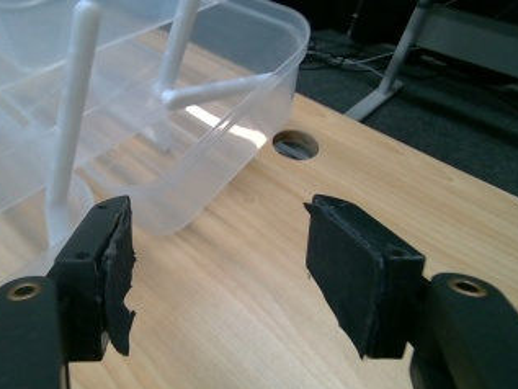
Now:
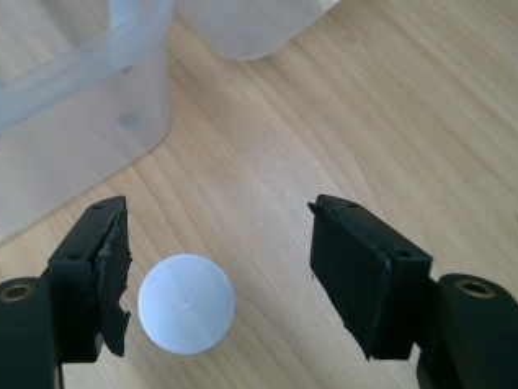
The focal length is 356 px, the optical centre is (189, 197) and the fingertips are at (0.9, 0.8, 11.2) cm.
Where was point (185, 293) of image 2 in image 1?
out of view
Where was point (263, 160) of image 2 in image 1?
[196, 312]
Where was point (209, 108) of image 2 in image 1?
[146, 275]
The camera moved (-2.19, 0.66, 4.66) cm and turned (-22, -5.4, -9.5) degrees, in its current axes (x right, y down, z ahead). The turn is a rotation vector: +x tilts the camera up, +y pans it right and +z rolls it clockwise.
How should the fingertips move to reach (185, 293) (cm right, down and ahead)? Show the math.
Match in image 1: out of view, so can't triangulate
Estimated depth: about 14.6 cm
Right of the camera = (x - centre x) * depth / focal length = (185 - 189) * 14.6 / 356 = -0.2 cm
Down from the camera = (y - centre y) * depth / focal length = (293 - 197) * 14.6 / 356 = 3.9 cm
Offset = (right, down, depth) - fingertips = (-0.2, 3.9, 14.6) - (0.9, 0.8, 11.2) = (-1.1, 3.1, 3.4) cm
Would the fingertips close on that exact spot? no
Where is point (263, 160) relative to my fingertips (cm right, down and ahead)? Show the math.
Match in image 1: (196, 312)
Lens distortion: small
Corrected for the turn = (196, 312) rotated by (22, 5.4, 9.5) degrees = (222, 175)
Parallax in x = 222 - 263 = -41 px
Pixels from centre = 222 - 189 = 33 px
Depth = (focal length * move right - pixels from centre * move ahead) / parallax = (356 * (-2.19) - 33 * 4.66) / (-41) = (-779.64 - 153.78) / (-41) = -933.42 / (-41) = 22.8 cm
Right of the camera = (x - centre x) * depth / focal length = (263 - 189) * 22.8 / 356 = 4.7 cm
Down from the camera = (y - centre y) * depth / focal length = (160 - 197) * 22.8 / 356 = -2.4 cm
Offset = (right, down, depth) - fingertips = (4.7, -2.4, 22.8) - (0.9, 0.8, 11.2) = (3.8, -3.2, 11.6) cm
Would the fingertips close on that exact spot? no
